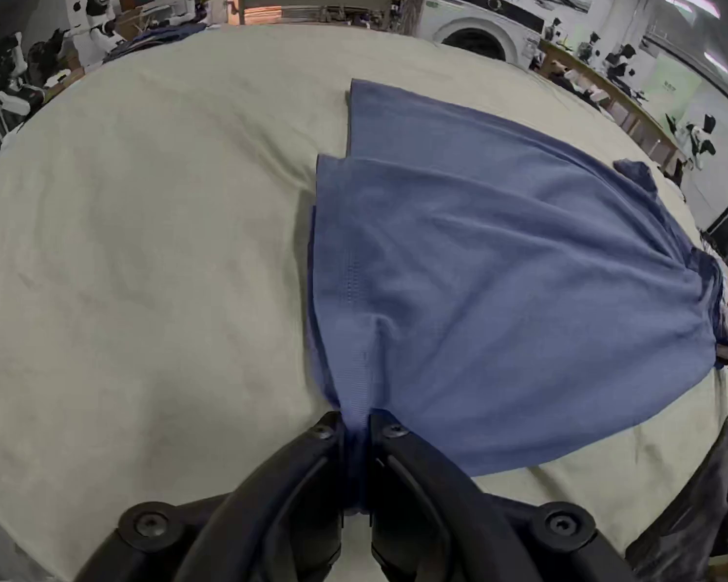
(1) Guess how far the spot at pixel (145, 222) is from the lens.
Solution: 5.4 inches.
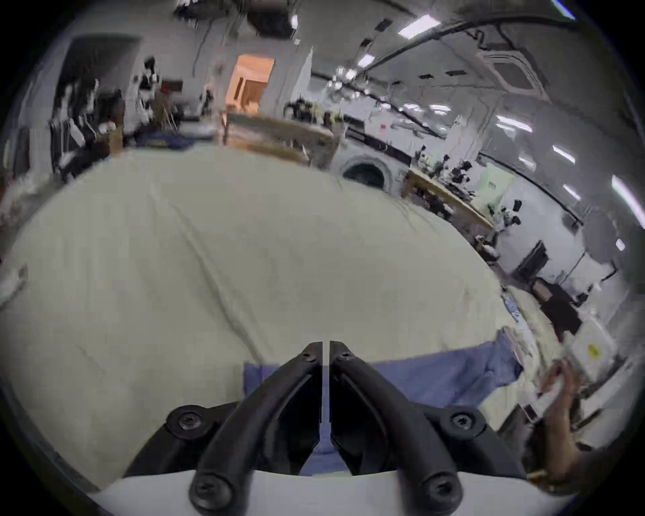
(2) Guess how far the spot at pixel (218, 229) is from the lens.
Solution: 12.5 inches.
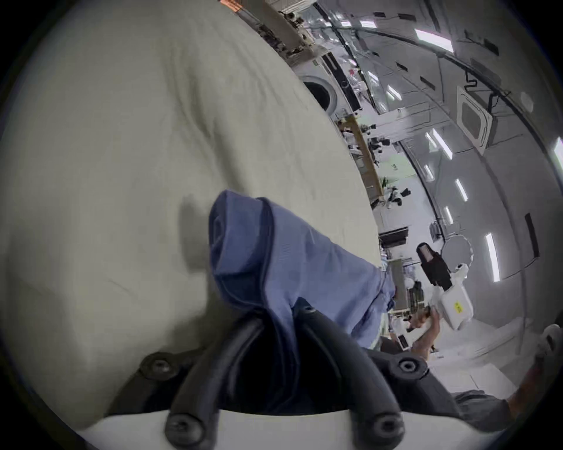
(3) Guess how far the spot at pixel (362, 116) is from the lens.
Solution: 215.0 inches.
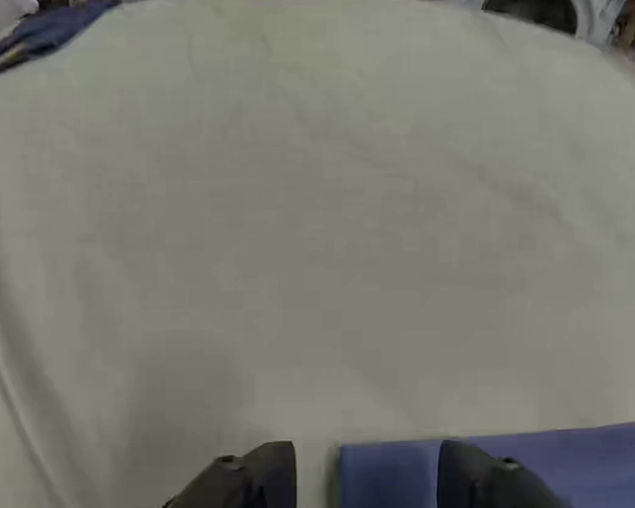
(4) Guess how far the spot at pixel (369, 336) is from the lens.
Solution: 6.1 inches.
